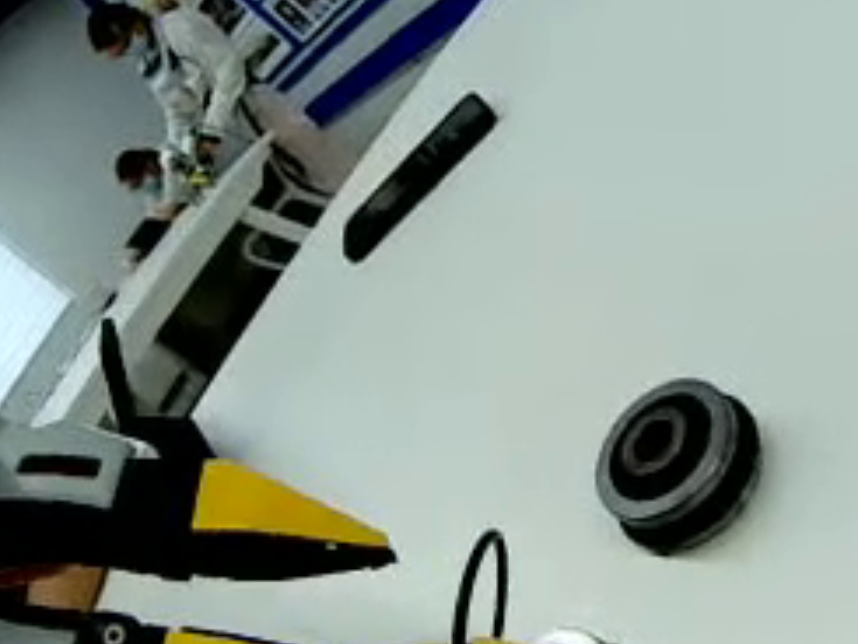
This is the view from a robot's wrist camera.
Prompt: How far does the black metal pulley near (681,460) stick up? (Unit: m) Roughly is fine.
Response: 0.02 m

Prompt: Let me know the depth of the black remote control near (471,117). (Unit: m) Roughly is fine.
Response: 0.54 m

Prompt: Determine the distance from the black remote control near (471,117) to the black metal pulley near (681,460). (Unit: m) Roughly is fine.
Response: 0.41 m

